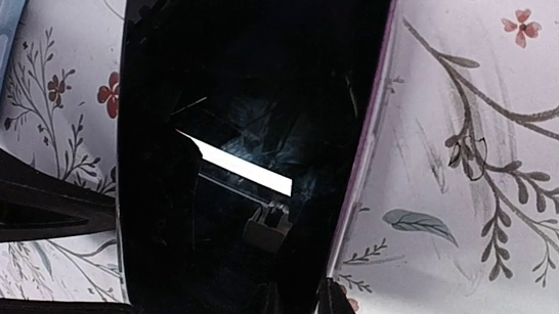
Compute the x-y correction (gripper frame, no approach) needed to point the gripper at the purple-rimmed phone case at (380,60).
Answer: right by 20 millimeters and up by 65 millimeters
